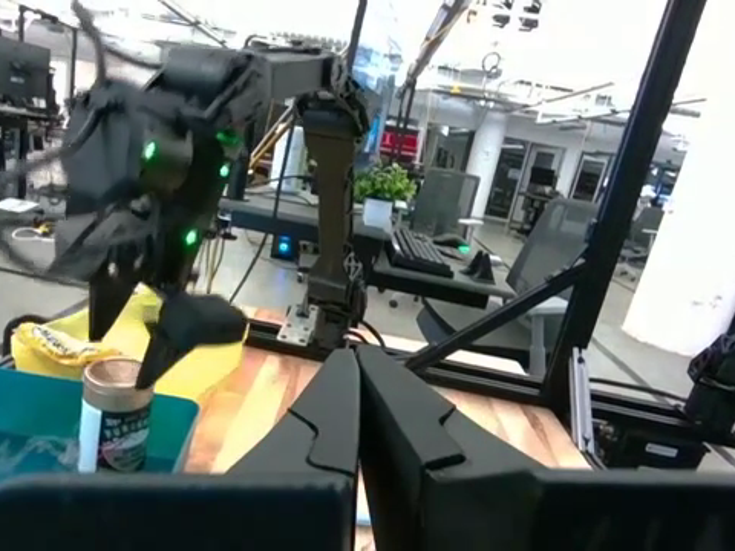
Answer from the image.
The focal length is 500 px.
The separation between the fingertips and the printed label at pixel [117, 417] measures 35.7 cm.
